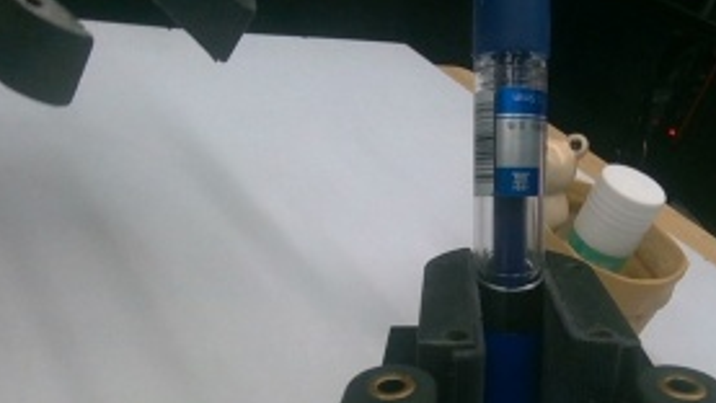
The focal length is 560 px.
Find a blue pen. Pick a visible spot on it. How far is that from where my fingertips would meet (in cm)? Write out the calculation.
Where the fingertips would meet: at (489, 293), depth ≈ 11.2 cm
Blue pen: at (507, 319), depth ≈ 8.9 cm
Ahead = object depth − fingertip depth = 8.9 − 11.2 = -2.3 cm
Right of the fingertips ≈ 0.1 cm
Down from the fingertips ≈ 0.3 cm
Straight-line distance = √(ahead² + right² + down²) = √((-2.3)² + 0.1² + 0.3²) = 2.3 cm
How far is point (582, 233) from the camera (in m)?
0.214
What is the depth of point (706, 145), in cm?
188.2
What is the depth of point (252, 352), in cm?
22.7
